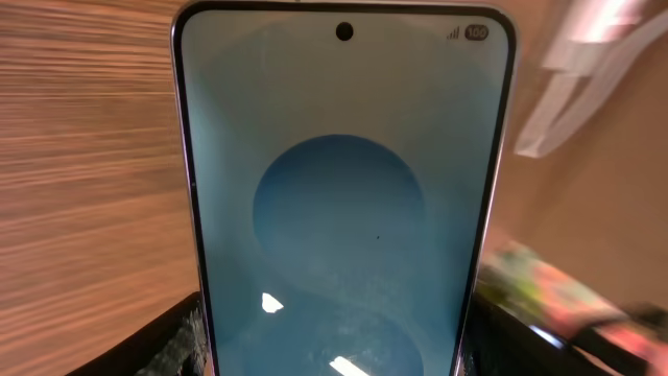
Distance of pixel 354,50 from the lens? Report lengths in centimeters. -> Approximately 6.9 cm.
Which one is more distant from the lens: pixel 89,28 or pixel 402,155? -> Pixel 89,28.
I need to know: is pixel 19,169 nearer the camera than pixel 452,249 is? Answer yes or no. -> No.
Which lies at the greater depth: pixel 557,65 or pixel 357,207? -> Pixel 557,65.
